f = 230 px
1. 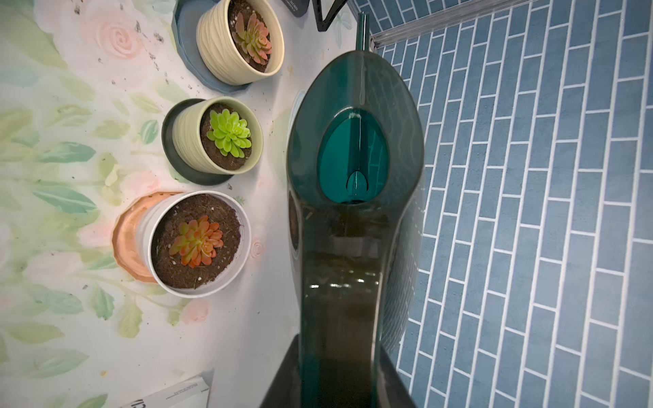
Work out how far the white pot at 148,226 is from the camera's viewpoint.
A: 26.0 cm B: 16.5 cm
A
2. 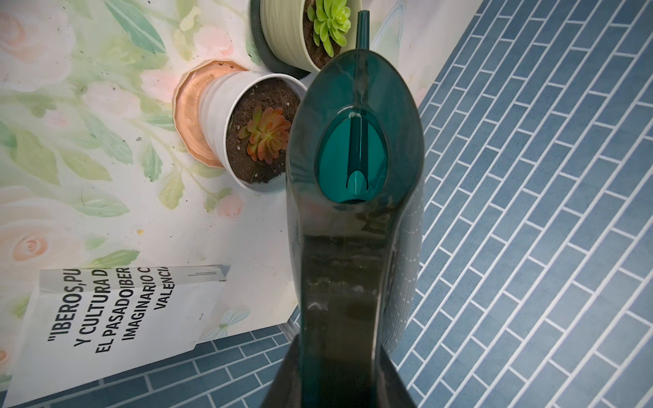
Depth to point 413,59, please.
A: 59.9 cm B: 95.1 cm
A
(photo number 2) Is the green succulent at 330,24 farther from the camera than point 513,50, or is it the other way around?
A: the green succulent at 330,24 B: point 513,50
B
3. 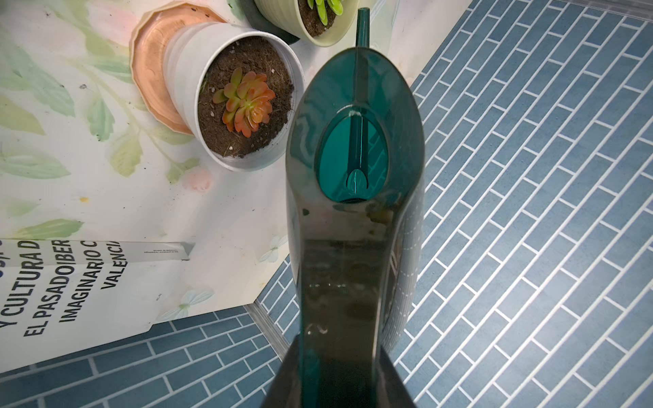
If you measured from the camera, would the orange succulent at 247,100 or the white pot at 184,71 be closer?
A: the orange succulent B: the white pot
B
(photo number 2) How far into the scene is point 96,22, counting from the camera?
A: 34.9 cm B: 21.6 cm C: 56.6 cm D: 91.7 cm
B
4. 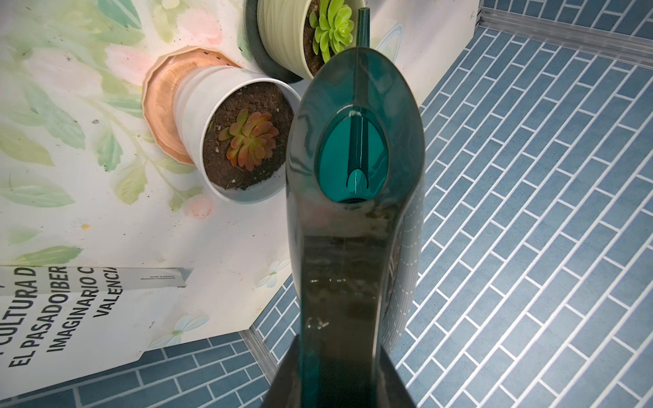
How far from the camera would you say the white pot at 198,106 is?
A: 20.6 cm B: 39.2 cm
A
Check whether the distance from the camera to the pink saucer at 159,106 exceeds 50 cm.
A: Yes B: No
B
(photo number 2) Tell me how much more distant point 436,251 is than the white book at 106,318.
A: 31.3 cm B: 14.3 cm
A
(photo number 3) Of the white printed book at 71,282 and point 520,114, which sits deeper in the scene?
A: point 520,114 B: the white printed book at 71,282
A
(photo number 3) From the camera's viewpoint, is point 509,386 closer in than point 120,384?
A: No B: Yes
A
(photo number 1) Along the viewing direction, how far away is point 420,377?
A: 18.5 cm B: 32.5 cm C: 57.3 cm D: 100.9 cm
C
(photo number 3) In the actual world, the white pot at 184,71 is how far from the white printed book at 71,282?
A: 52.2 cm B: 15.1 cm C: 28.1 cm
C
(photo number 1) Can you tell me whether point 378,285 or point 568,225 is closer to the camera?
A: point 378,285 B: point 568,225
A
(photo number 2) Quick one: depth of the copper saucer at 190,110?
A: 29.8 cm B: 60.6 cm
A
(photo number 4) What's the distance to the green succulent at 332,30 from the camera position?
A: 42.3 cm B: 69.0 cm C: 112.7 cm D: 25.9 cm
D
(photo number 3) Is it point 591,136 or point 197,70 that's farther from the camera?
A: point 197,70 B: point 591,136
B
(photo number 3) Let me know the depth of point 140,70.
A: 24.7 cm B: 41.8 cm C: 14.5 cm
A
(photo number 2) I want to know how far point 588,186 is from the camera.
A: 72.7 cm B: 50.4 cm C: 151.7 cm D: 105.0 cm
B
